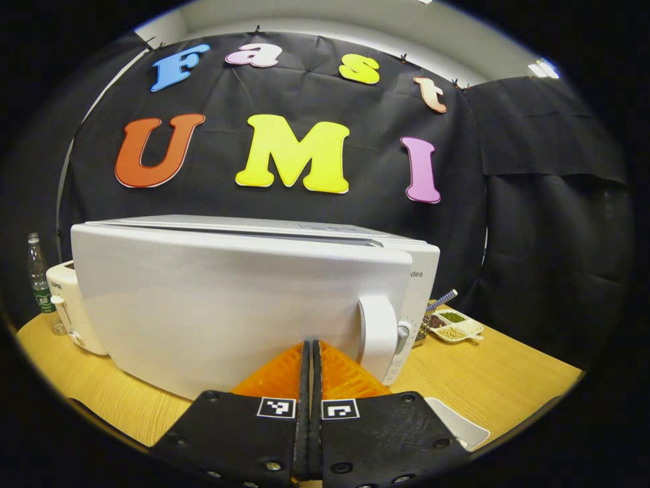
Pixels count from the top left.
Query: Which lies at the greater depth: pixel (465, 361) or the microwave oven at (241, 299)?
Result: Pixel (465, 361)
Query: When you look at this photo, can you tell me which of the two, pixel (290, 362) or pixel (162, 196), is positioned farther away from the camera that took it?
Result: Pixel (162, 196)
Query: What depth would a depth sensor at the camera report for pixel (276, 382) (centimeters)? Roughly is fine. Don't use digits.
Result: Nine centimetres
